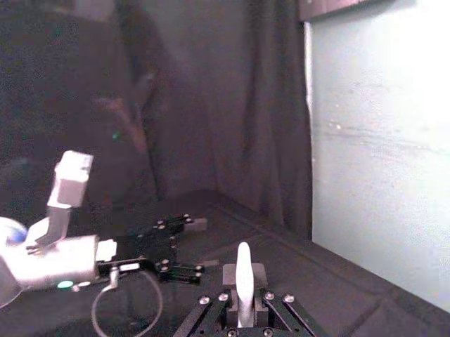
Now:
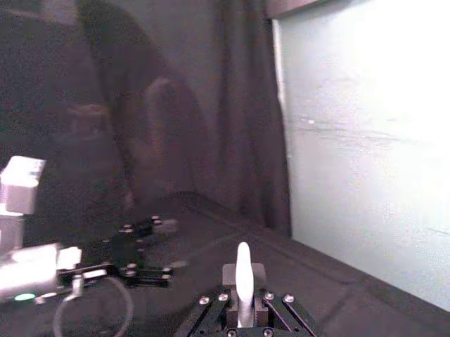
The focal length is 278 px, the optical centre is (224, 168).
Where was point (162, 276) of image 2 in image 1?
[195, 274]
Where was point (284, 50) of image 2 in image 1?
[315, 53]
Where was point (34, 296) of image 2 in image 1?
[72, 284]
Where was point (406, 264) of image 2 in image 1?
[431, 277]
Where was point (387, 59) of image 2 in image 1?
[425, 66]
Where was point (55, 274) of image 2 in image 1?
[94, 265]
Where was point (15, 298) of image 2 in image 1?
[57, 285]
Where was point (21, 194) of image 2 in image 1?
[72, 187]
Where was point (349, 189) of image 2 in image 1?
[375, 197]
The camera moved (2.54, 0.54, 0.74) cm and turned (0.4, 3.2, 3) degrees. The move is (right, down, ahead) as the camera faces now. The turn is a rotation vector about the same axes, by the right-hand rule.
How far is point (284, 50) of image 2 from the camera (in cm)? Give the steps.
Match in image 1: (315, 53)
Lens distortion: small
With the camera's turn undone = (315, 53) rotated by (-0.4, -3.2, -3) degrees = (292, 53)
Shift in x = 292 - 284 = 8 px, too small to triangulate
Depth ≈ 81.7 cm
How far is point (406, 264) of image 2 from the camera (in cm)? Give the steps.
Match in image 1: (431, 277)
Lens distortion: small
With the camera's turn undone = (431, 277) rotated by (-0.4, -3.2, -3) degrees = (413, 265)
Shift in x = 413 - 406 = 7 px, too small to triangulate
Depth ≈ 69.0 cm
